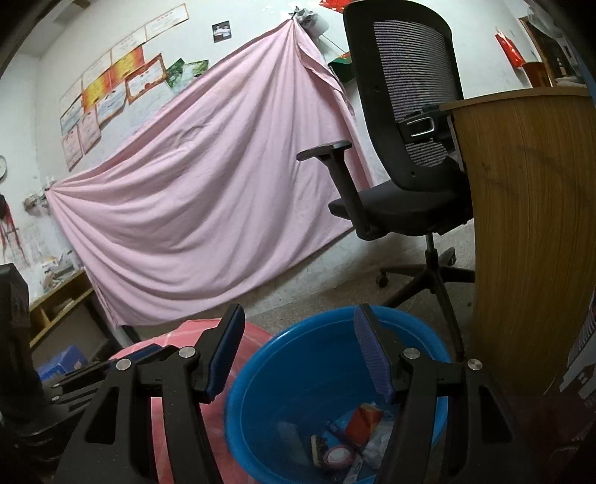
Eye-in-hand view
Prompt: Tell me the distance between the surface at (440, 180) and the surface at (185, 281). Answer in mm. Tell me briefly.
Response: Somewhere around 1136 mm.

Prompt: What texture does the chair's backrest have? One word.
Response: Mesh

Prompt: Camera-to-blue plastic bin located at (291, 372) range (mm)? Tell me briefly.
Response: Roughly 314 mm.

Prompt: Tell me the distance between the blue plastic bin located at (291, 372) and the point located at (363, 421). Answer in mm. Tell me briefly.
Response: 191 mm or so.

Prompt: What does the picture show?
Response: A robot gripper is held over a round blue tub with some items in it, in a room with an office chair, a wooden desk, a hanging pink cloth and papers on the wall.

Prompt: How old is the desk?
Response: Can't tell from the photo.

Prompt: what is distance of the point located at (363, 421) to the camera
Answer in mm. Tell me briefly.
Response: It's 326 mm away.

